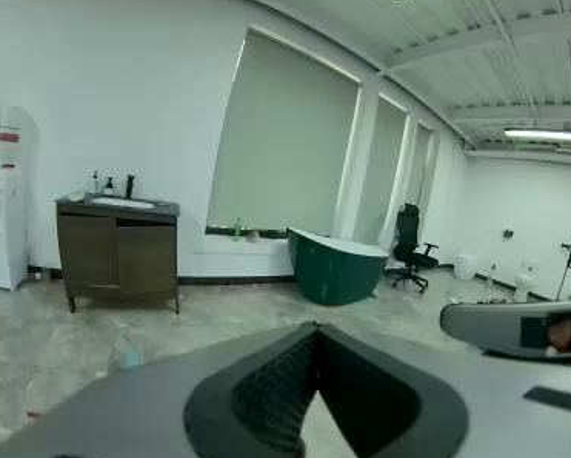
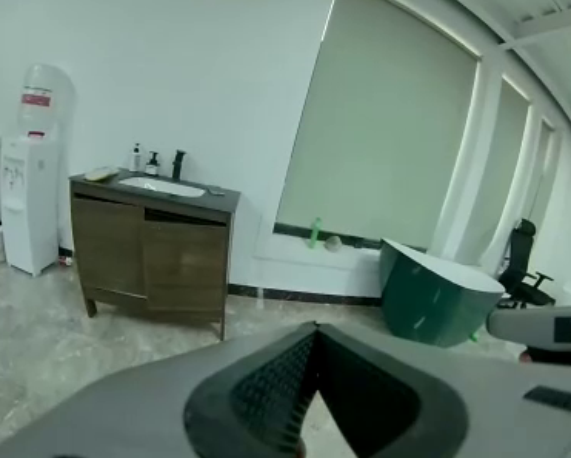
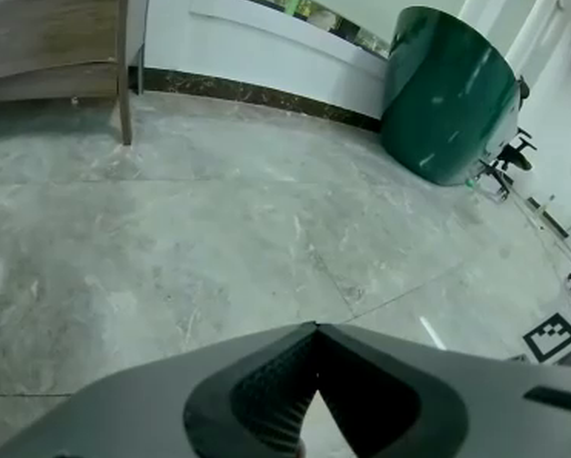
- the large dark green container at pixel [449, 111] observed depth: 0.78 metres
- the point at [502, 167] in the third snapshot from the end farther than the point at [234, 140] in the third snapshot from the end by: 1.15 metres
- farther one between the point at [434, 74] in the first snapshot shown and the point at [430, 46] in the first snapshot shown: the point at [434, 74] in the first snapshot shown
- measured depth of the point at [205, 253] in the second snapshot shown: 1.07 metres
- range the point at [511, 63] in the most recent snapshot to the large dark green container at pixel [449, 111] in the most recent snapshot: 1.96 metres
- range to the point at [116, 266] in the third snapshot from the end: 1.40 metres
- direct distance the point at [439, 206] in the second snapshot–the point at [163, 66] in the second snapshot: 2.44 metres
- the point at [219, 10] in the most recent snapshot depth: 0.67 metres
